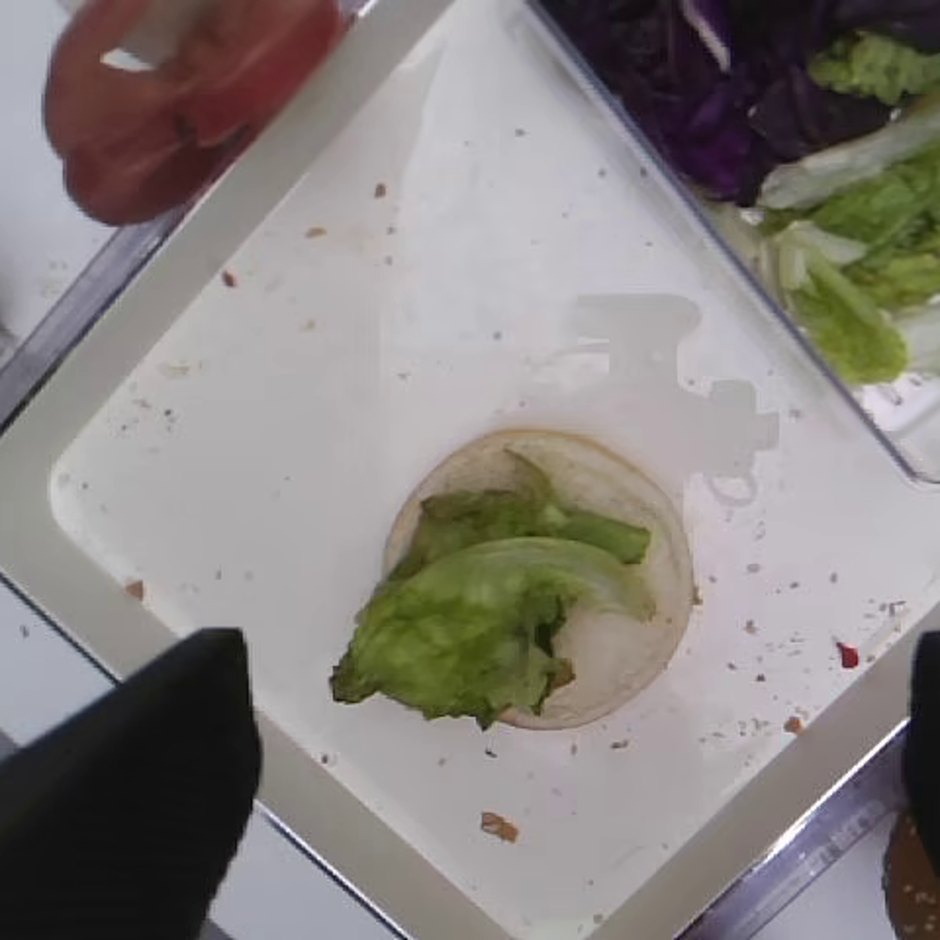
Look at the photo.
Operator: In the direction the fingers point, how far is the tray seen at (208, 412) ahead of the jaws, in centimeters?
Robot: 18.6
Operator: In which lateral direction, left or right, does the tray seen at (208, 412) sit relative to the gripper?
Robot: left
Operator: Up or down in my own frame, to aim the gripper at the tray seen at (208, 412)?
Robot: down
